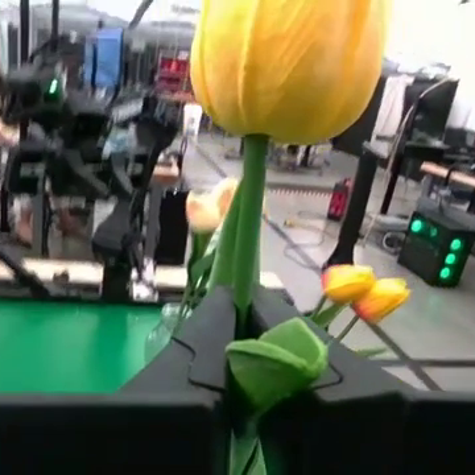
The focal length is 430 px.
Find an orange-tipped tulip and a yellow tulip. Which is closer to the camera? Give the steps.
Orange-tipped tulip: pixel (347, 279), depth ≈ 36.1 cm
Yellow tulip: pixel (286, 53), depth ≈ 8.4 cm
Comparison: 8.4 < 36.1
Answer: yellow tulip
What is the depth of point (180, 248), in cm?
289.2
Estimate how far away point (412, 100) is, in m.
3.61
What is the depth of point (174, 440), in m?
0.04
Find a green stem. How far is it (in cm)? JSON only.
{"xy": [248, 231], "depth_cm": 9.6}
